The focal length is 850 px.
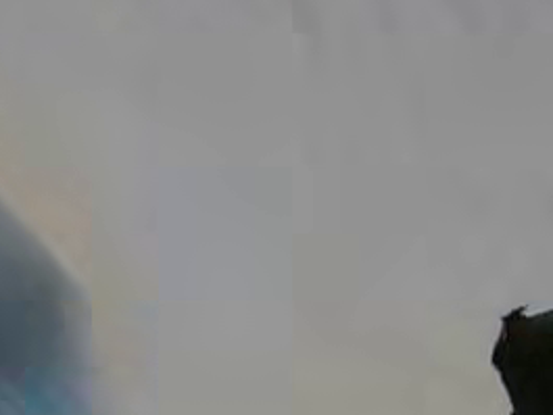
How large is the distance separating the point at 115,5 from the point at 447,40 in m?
0.21

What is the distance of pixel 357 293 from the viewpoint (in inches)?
14.48

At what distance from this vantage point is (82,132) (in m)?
0.41

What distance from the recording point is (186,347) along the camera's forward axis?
0.32m

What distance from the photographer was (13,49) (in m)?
0.46

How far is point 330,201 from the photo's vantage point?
0.41 meters

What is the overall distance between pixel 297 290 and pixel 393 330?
4.2 centimetres

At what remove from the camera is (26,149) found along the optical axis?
1.296 feet

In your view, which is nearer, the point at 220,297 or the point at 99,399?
the point at 99,399

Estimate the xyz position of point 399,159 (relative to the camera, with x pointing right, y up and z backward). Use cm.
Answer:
(6.1, 2.4, -45.3)

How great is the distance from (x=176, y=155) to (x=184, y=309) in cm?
10.3

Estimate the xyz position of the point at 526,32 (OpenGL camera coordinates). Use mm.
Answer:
(161, 113, -594)

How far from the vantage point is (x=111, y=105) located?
43.7 cm

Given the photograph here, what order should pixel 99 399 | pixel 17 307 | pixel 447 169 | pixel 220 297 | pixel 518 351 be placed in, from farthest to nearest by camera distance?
1. pixel 447 169
2. pixel 220 297
3. pixel 99 399
4. pixel 17 307
5. pixel 518 351

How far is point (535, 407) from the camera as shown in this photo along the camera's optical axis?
0.320ft

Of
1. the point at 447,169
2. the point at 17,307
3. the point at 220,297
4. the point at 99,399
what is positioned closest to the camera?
the point at 17,307

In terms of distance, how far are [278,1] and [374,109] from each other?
0.12 metres

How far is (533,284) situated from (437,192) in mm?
67

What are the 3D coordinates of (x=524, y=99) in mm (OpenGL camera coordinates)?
(142, 62, -526)

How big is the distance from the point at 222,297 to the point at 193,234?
3.9cm

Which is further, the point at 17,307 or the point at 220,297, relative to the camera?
the point at 220,297

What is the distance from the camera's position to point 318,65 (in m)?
0.51
